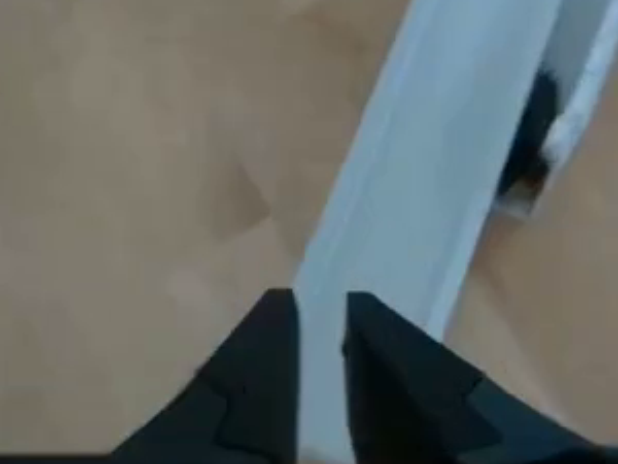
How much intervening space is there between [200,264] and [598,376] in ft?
0.397

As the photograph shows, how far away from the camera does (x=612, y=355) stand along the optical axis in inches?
7.78

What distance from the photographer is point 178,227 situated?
22.3 centimetres

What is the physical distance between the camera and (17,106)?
0.798 feet

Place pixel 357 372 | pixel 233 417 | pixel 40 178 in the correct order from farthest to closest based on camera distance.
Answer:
pixel 40 178
pixel 357 372
pixel 233 417

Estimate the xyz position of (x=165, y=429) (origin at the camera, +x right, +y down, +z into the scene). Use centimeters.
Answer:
(-1.4, 1.9, 6.3)

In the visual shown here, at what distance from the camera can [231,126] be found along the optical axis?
0.236 meters

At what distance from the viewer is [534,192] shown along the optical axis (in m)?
0.216

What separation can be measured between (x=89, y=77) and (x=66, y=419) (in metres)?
0.126

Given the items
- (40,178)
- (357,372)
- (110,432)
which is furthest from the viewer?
(40,178)

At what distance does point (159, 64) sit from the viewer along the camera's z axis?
24.8cm

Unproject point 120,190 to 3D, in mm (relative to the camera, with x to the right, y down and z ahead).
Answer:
(-66, -14, 229)

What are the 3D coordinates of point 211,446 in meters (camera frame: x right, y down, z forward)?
(-0.009, 0.019, 0.060)

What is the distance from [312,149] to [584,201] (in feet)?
0.286

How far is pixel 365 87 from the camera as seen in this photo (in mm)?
238

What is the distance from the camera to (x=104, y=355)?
208 mm

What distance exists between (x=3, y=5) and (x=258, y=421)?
0.255 metres

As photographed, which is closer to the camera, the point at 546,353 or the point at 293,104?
the point at 546,353

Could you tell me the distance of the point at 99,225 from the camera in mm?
225

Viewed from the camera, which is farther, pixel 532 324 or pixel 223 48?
pixel 223 48

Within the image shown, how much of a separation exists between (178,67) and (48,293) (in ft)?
0.315

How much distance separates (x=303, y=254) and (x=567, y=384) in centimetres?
8.2

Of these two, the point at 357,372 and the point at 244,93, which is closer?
the point at 357,372
